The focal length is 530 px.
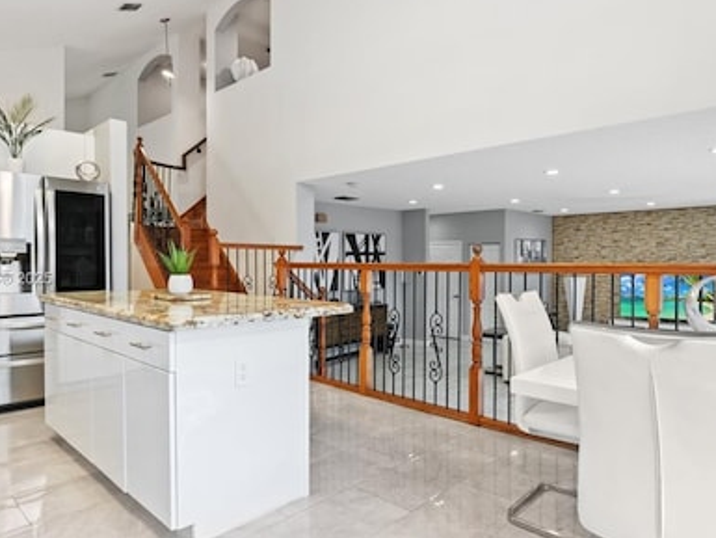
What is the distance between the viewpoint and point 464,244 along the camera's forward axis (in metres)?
11.2

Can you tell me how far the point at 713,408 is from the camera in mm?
1230

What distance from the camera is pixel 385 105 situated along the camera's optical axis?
16.9ft

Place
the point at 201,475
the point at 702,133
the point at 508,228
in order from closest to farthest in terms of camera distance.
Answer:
the point at 201,475 → the point at 702,133 → the point at 508,228

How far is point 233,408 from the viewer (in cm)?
224

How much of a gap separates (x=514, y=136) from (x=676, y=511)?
3336 mm

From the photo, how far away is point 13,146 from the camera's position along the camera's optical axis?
4.57 m

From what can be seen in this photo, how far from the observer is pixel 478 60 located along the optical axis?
4.35m

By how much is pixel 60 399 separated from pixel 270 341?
1596mm

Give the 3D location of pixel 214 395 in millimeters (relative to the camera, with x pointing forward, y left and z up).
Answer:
(2177, 563, -509)

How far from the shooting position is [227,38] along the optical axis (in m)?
7.74

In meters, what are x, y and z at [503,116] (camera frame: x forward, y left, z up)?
(4.21, -1.19, 1.23)

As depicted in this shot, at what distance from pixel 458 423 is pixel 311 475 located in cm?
118

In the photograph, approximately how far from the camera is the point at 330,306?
99.1 inches

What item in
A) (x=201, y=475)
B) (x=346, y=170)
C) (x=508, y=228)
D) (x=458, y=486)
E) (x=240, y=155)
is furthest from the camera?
(x=508, y=228)

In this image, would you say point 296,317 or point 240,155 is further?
point 240,155

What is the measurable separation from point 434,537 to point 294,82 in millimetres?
5336

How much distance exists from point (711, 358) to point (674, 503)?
0.42 meters

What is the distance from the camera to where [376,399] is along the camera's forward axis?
4.19 meters

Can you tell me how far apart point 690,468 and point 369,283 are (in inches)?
119

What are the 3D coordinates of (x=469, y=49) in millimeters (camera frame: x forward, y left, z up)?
(4420, -960, 1850)

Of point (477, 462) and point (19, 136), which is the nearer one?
point (477, 462)

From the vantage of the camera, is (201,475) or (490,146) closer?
(201,475)
